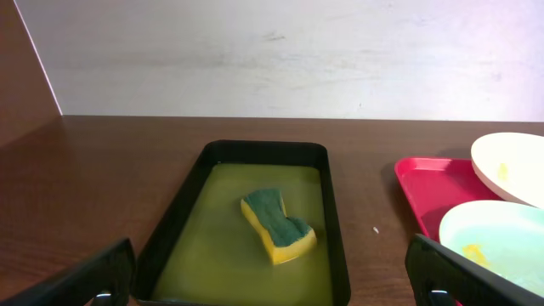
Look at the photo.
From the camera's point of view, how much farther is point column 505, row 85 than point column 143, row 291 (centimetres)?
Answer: ~31.7 centimetres
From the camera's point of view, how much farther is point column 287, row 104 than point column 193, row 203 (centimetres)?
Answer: ~24.8 centimetres
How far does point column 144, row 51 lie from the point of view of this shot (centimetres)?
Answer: ~57.2 centimetres
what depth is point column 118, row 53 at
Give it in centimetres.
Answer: ~57.7 centimetres
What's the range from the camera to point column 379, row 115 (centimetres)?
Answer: ~61.2 centimetres
